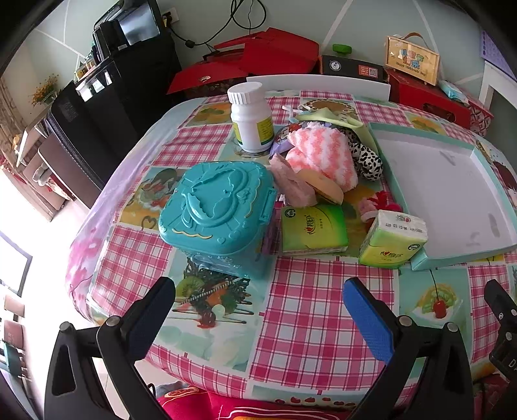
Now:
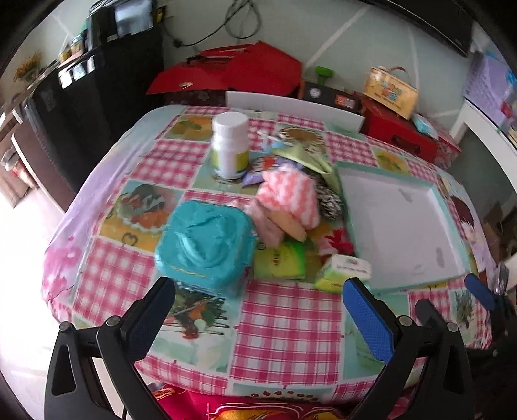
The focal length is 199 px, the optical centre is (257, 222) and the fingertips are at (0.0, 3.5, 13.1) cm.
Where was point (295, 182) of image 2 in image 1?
[322, 136]
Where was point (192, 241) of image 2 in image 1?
[196, 198]
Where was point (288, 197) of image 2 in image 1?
[316, 154]
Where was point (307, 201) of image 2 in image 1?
[339, 156]
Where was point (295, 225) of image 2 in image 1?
[328, 182]
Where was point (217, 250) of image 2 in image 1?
[226, 206]
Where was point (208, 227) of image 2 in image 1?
[217, 183]
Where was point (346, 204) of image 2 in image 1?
[386, 163]
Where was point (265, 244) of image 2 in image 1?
[294, 206]
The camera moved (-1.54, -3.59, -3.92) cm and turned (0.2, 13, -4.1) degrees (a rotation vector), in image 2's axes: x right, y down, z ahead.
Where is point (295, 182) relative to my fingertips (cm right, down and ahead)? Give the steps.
In image 1: (322, 136)
Lens distortion: too large to triangulate
Estimated depth ≈ 23.7 cm
Right of the camera ≈ 4.6 cm
Down from the camera ≈ -4.9 cm
Offset = (right, down, depth) - fingertips = (4.6, -4.9, 23.7) - (0.0, 3.5, 13.1) = (4.6, -8.4, 10.6) cm
Would the fingertips close on that exact spot? no
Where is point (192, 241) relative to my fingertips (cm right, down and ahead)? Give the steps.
In image 1: (196, 198)
Lens distortion: small
Corrected for the turn = (196, 198) rotated by (-0.2, -13, 4.1) degrees = (144, 190)
Shift in y = 190 - 241 = -51 px
Pixels from centre = 190 - 222 = -32 px
Depth = (focal length * move down - pixels from centre * move ahead) / shift = (199 * (-3.59) - (-32) * (-3.92)) / (-51) = (-714.41 - 125.44) / (-51) = -839.85 / (-51) = 16.5 cm
Right of the camera ≈ -5.7 cm
Down from the camera ≈ 1.6 cm
Offset = (right, down, depth) - fingertips = (-5.7, 1.6, 16.5) - (0.0, 3.5, 13.1) = (-5.7, -1.9, 3.4) cm
Would the fingertips close on that exact spot? no
